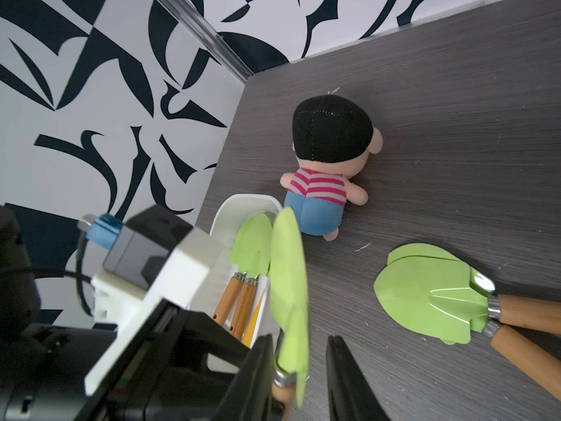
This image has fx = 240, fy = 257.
**Where does the striped doll at [318, 189] sit, left or right, with respect to the gripper?**
For the striped doll at [318, 189], it's right.

**Is the white box at [234, 207] leftwards compared to the claw?**
yes

**Does the TCP fall short of the striped doll at [318, 189] after 9.8cm along its heading?**
yes

**How far in front of the end effector tip, along its axis, is the white box at [234, 207]?**
Estimated 31.1cm.

